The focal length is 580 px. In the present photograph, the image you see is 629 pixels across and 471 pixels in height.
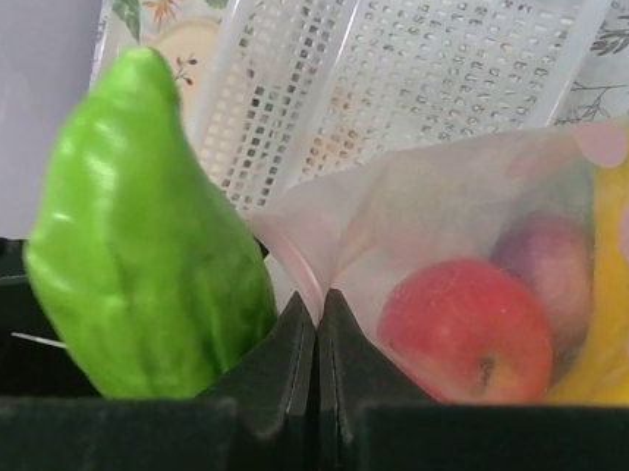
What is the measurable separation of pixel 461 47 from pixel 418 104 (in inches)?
2.08

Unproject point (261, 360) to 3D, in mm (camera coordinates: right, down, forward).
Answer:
(-9, 21, 97)

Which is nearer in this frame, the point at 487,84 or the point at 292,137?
the point at 487,84

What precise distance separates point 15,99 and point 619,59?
672 millimetres

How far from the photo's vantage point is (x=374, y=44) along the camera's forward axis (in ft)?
1.580

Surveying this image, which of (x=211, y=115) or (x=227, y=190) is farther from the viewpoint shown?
(x=227, y=190)

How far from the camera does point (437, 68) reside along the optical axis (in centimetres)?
44.3

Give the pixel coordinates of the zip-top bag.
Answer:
(442, 207)

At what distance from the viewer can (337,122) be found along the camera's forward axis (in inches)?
19.63

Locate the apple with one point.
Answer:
[464, 329]

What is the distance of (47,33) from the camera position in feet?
2.386

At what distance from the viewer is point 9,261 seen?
16.7 centimetres

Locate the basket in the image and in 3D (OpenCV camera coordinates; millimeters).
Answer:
[442, 2], at (99, -181, 443)

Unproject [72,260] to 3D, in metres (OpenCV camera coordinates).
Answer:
(-0.044, 0.004, 0.104)

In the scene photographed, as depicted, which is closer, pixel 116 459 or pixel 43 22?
pixel 116 459

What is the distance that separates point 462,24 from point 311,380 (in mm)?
402

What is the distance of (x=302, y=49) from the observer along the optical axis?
0.467 m

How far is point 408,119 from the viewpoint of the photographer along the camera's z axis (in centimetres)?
45.7

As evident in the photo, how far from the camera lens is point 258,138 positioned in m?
0.497

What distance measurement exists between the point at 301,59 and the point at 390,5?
0.086 meters
